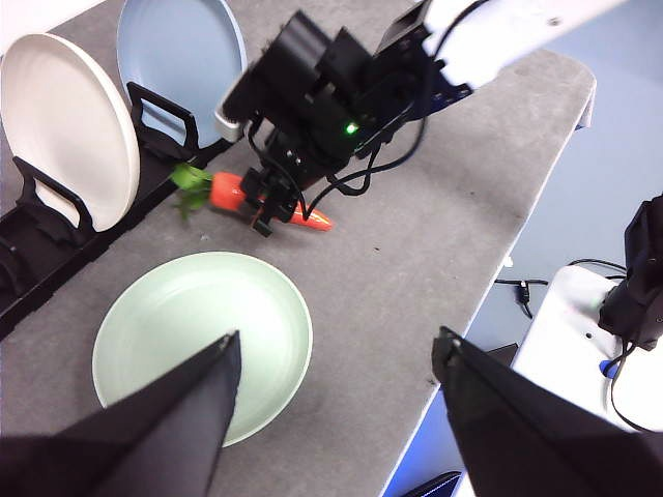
How far does the camera sit from the blue plate @ (181, 57)? Round it. Say it as you would aloud. Fifty-seven centimetres
what is distance between the carrot @ (233, 194) and the blue plate @ (181, 57)
Round it. Say it as you would aloud. Nineteen centimetres
Estimate how far pixel (406, 256) lies from pixel (557, 377) in the physical scene. Round it. Say it as you would aloud. Nineteen centimetres
Which of these is closer to the viewer: the carrot @ (233, 194) or pixel (618, 154)? The carrot @ (233, 194)
What's the depth of pixel (406, 256) in this frame? Round it. Say it as you would aloud. Fifty-four centimetres
